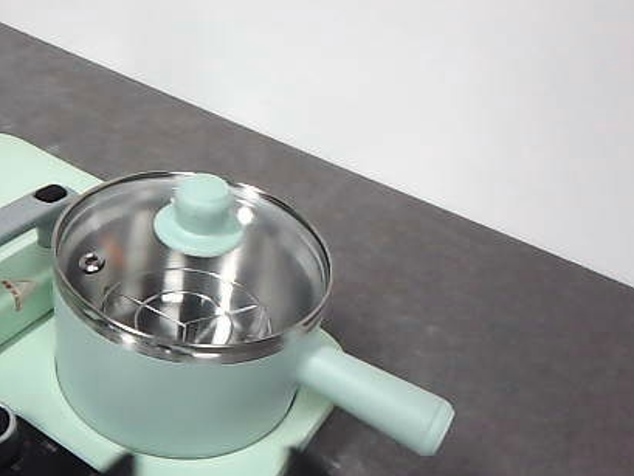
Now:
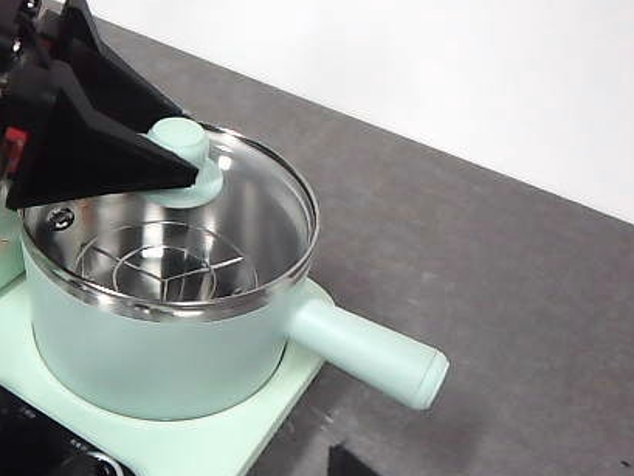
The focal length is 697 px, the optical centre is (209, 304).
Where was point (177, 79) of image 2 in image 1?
[194, 134]
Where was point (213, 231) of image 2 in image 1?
[230, 280]
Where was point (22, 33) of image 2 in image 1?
moved
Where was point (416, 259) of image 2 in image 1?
[421, 313]
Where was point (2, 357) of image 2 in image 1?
[27, 392]
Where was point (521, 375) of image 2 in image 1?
[522, 429]
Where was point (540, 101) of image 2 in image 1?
[541, 166]
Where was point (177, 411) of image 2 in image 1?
[192, 450]
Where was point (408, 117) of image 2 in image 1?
[414, 176]
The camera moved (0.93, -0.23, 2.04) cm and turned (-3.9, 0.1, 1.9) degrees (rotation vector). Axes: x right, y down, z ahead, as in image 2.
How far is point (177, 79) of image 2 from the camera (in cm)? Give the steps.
In image 1: (194, 134)
Lens distortion: small
Without the rotation = (194, 134) rotated by (3.9, -0.1, -1.9) degrees = (186, 83)
Disparity in x = 186 - 177 = 9 px, too small to triangulate
Depth: about 75.8 cm
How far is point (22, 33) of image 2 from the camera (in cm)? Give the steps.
In image 1: it moved, so can't triangulate
Depth: about 28.7 cm
